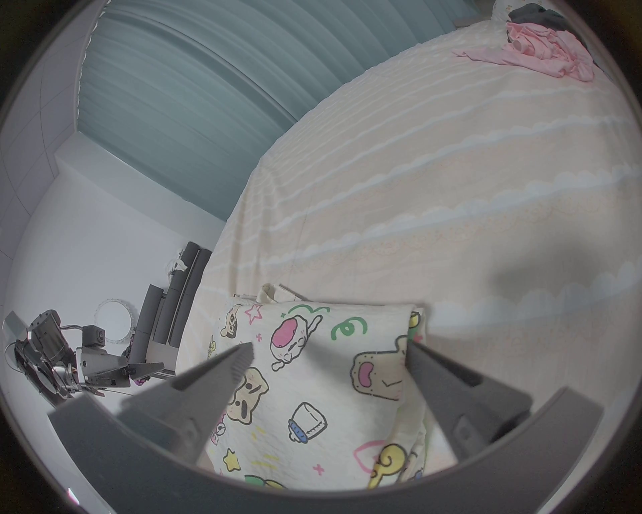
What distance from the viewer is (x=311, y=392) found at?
0.091 meters

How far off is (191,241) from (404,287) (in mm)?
2323

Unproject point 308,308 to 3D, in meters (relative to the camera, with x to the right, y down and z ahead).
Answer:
(-0.009, 0.039, 0.128)

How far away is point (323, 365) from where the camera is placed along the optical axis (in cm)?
9.6

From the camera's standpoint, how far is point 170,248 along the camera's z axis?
5.408 feet

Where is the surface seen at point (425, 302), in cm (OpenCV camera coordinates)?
(7.0, 3.0, 10.3)

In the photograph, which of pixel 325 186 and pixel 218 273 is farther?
pixel 218 273

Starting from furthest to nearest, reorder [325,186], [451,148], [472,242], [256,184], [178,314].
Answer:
[178,314], [256,184], [325,186], [451,148], [472,242]

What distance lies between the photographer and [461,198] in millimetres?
110

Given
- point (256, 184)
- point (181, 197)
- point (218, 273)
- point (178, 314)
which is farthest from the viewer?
point (181, 197)

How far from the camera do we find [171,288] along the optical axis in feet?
4.978

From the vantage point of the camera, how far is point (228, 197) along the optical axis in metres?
1.781

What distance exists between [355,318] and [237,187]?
196.1 centimetres

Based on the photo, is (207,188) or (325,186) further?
(207,188)

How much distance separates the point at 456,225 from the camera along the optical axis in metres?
0.106

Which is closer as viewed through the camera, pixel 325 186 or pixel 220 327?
pixel 220 327

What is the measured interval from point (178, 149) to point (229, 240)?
154.3 cm

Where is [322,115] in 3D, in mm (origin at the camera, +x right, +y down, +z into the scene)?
(10, -555, 564)

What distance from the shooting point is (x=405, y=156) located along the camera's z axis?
6.83 inches

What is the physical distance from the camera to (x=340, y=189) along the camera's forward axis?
23.3 cm

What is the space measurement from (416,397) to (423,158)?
8.21 inches

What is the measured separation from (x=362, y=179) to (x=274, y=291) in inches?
7.51

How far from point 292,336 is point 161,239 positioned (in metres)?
2.343
